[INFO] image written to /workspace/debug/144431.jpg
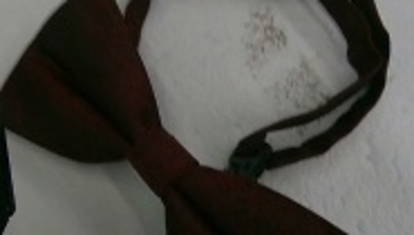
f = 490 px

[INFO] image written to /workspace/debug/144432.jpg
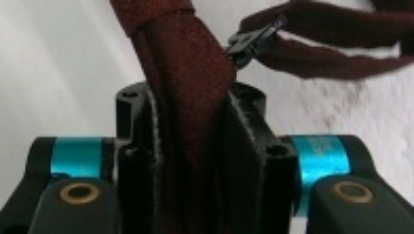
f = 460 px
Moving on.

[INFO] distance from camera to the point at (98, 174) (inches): 3
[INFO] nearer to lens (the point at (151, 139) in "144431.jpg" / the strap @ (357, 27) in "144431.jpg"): point at (151, 139) in "144431.jpg"
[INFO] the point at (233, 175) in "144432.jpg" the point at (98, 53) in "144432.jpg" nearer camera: point at (233, 175) in "144432.jpg"
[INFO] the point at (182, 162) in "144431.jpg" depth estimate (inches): 6
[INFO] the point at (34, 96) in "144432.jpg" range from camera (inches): 6
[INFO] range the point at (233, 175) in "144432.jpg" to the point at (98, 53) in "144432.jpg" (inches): 4
